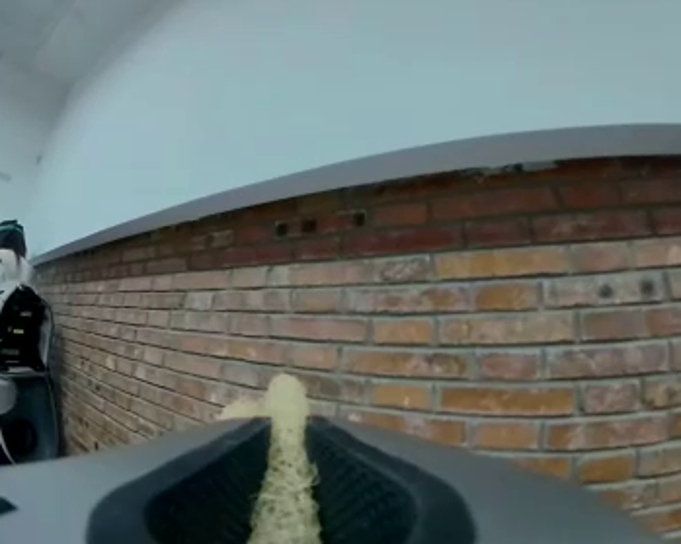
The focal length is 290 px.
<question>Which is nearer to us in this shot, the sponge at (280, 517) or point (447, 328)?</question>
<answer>the sponge at (280, 517)</answer>
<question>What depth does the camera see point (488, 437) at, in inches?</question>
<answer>17.7 in</answer>
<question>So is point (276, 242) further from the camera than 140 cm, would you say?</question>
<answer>no</answer>
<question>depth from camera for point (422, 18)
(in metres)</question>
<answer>0.506 m</answer>
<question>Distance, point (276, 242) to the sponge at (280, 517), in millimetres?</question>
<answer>634 mm</answer>
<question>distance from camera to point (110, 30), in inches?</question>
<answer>52.6 in</answer>
